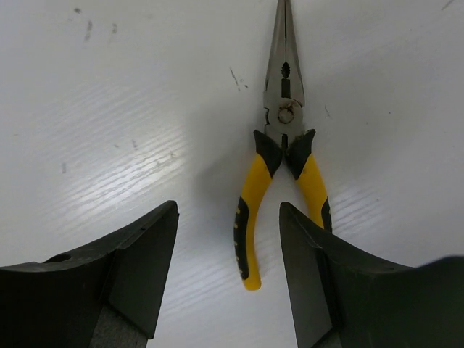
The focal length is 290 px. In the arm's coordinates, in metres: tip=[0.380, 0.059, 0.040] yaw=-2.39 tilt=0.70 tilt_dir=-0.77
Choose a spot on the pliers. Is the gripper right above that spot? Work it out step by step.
Pliers: pixel (284, 139)
Spot straight below the gripper: (230, 196)
Gap right in the picture ≈ 0.030 m
Gap up in the picture ≈ 0.035 m
Picture right, in the arm's axes = (cos(yaw), sin(yaw)) = (cos(-2.39), sin(-2.39)) = (-0.731, -0.683)
Picture up, in the arm's axes = (-sin(yaw), cos(yaw)) = (0.683, -0.731)
Move = gap right × picture right + gap up × picture up = 0.030 × (-0.731, -0.683) + 0.035 × (0.683, -0.731) = (0.002, -0.046) m
Goal = tip + move = (0.380, 0.059) + (0.002, -0.046) = (0.382, 0.013) m
Length of the move = √(0.002² + (-0.046)²) = 0.046 m
Lined up (within 0.02 m)? 0.046 ≥ 0.02, so no
